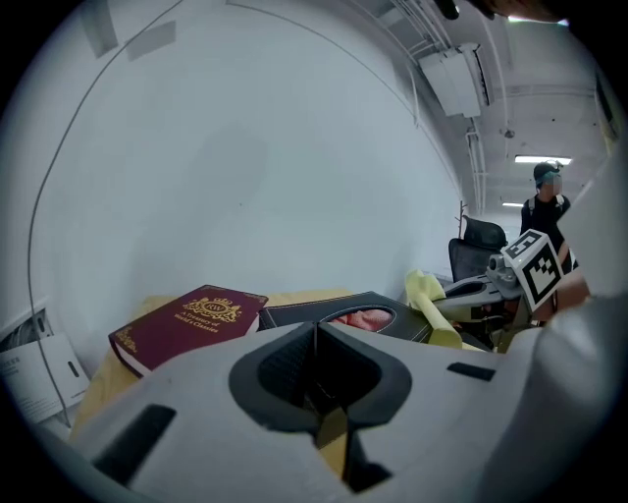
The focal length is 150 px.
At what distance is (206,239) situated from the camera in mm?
360

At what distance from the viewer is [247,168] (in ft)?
1.29

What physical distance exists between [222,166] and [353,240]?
0.57 meters

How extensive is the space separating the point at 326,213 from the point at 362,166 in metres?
0.33

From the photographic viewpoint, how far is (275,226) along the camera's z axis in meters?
0.46

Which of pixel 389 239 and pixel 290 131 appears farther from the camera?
pixel 389 239

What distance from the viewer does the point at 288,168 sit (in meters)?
0.46

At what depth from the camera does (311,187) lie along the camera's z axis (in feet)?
1.69

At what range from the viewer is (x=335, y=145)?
0.54m

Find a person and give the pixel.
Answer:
(545, 205)

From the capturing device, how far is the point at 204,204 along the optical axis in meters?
0.35

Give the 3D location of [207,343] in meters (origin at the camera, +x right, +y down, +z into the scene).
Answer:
(-0.121, 0.105, 0.131)

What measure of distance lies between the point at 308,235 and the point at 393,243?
23.70 inches

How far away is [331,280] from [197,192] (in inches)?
22.18

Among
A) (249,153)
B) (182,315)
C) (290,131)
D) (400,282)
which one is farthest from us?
(400,282)

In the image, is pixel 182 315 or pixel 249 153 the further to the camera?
pixel 249 153

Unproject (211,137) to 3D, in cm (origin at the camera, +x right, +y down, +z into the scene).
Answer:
(-30.0, -33.4, 31.7)

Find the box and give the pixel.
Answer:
[363, 315]

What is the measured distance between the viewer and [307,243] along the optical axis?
21.05 inches
